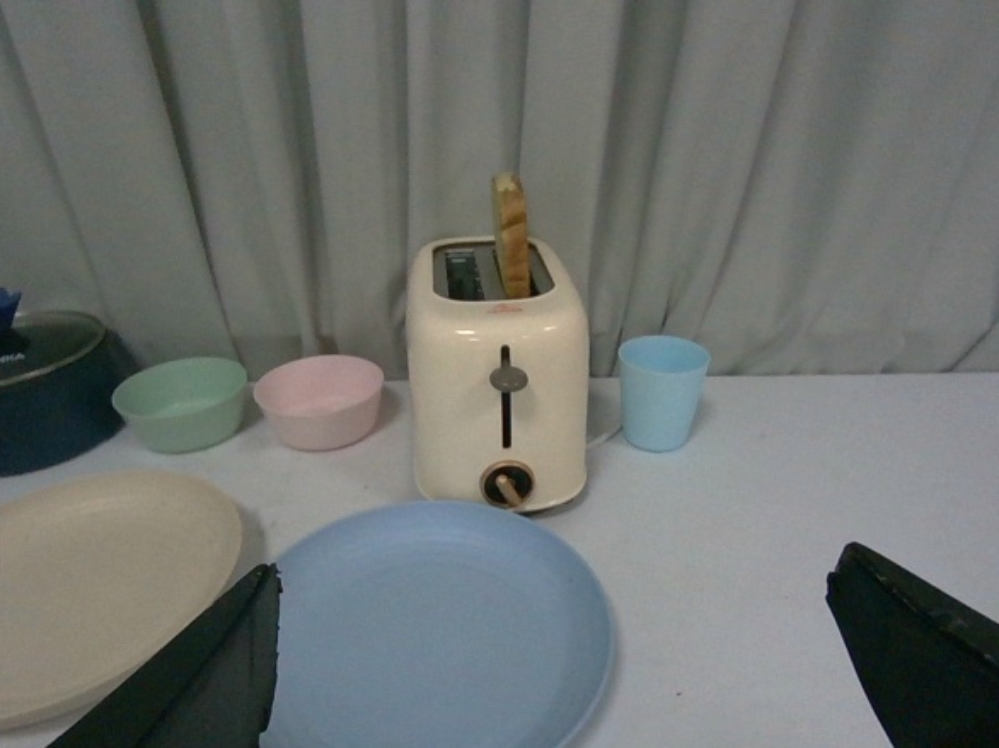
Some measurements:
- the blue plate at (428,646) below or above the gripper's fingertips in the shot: below
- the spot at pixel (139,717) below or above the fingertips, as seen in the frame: below
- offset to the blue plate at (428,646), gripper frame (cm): 3.6 to the left, 25.9 down, 21.3 forward
